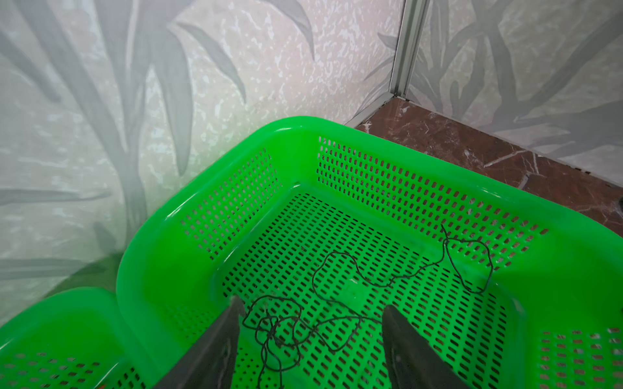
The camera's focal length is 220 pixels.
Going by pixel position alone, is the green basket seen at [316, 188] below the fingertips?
No.

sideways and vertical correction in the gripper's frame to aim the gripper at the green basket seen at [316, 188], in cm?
1.3 cm right and 5.5 cm down.

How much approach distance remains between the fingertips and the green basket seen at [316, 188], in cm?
Roughly 23.9 cm.

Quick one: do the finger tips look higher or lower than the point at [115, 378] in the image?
Higher.

